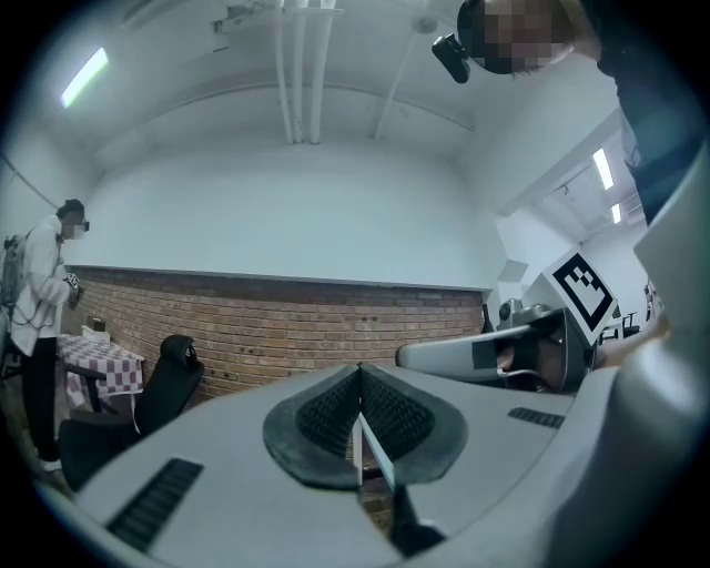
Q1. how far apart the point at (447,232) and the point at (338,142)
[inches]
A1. About 53.9 in

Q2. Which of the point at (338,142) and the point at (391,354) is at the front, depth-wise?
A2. The point at (391,354)

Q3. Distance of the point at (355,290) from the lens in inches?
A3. About 45.5 in

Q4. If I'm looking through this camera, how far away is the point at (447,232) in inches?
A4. About 51.6 in

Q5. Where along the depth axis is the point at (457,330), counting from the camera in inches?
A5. About 48.1 in

